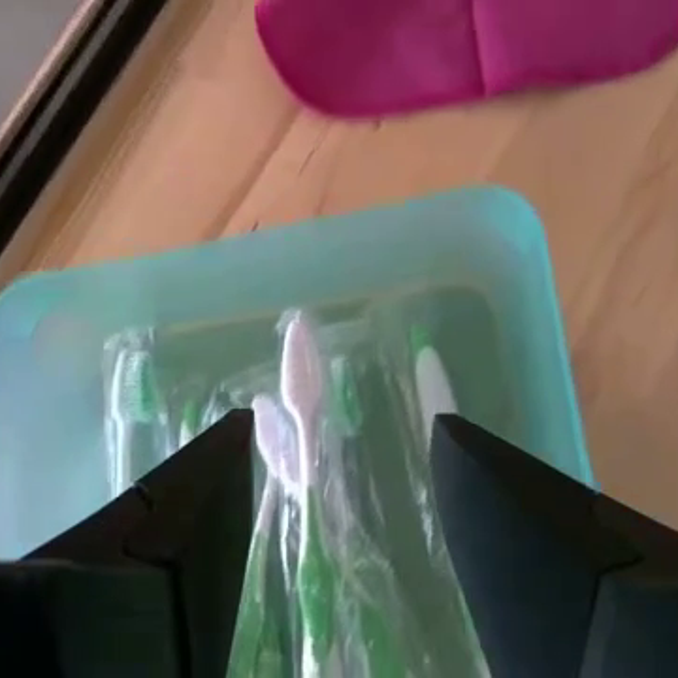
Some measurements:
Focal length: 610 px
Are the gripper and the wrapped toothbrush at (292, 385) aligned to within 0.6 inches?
no

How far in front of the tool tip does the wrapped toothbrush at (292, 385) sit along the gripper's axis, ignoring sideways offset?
3.6 inches

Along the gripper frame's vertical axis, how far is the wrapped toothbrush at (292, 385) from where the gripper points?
down 1.1 inches

